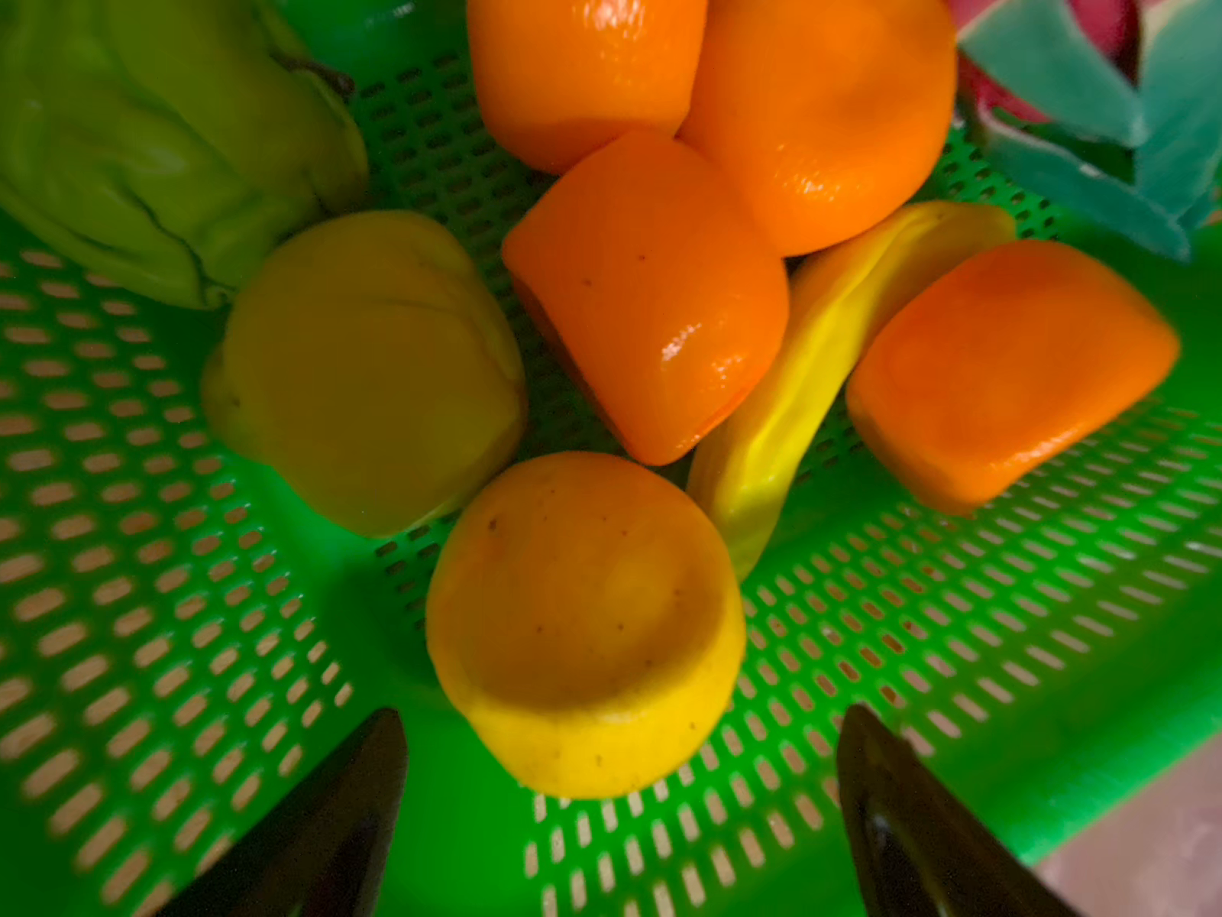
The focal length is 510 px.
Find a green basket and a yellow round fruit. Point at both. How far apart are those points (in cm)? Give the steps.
Green basket: pixel (140, 638), depth ≈ 11.0 cm
Yellow round fruit: pixel (587, 632), depth ≈ 10.2 cm
Difference in the image plane ≈ 9.7 cm
Depth difference = 11.0 − 10.2 = 0.8 cm
Distance = √(difference in the image plane² + depth difference²) = √(9.7² + 0.8²) = 9.7 cm
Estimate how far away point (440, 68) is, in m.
0.16
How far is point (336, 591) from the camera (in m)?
0.16
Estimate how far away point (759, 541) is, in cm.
16.0
